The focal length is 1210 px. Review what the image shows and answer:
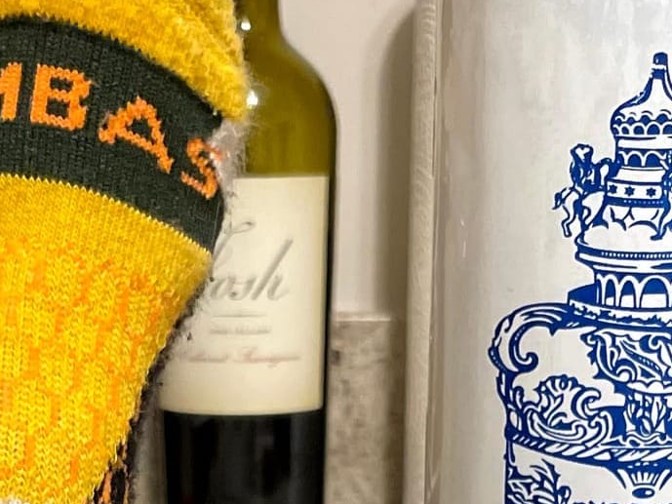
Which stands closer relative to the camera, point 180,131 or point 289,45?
point 180,131

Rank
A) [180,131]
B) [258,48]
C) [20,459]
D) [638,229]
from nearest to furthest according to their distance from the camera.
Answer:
[638,229] < [20,459] < [180,131] < [258,48]

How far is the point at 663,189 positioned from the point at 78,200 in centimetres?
21

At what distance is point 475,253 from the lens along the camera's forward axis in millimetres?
289

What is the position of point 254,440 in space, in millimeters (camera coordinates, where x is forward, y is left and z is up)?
(629, 43, -99)

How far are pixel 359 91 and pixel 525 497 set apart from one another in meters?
0.45

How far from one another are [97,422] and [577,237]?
0.56 feet

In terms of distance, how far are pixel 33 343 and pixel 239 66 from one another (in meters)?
0.13

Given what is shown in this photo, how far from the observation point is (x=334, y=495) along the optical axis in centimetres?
69

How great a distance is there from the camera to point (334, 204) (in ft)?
2.20

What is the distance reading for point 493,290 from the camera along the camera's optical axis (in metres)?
0.28

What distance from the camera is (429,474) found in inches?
12.2

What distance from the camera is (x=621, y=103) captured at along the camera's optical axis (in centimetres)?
27

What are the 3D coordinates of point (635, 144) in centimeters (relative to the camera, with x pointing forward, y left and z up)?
(27, -6, 2)

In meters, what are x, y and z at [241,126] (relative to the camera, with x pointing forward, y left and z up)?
(0.45, 0.04, 0.05)

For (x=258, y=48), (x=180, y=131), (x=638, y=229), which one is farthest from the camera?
(x=258, y=48)

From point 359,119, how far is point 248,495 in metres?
0.23

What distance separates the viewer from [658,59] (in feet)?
0.89

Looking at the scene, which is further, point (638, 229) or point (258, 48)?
point (258, 48)

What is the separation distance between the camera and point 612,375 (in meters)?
0.27

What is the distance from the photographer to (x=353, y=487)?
27.2 inches

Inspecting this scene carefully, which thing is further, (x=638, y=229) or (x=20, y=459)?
(x=20, y=459)

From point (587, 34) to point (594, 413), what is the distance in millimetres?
83
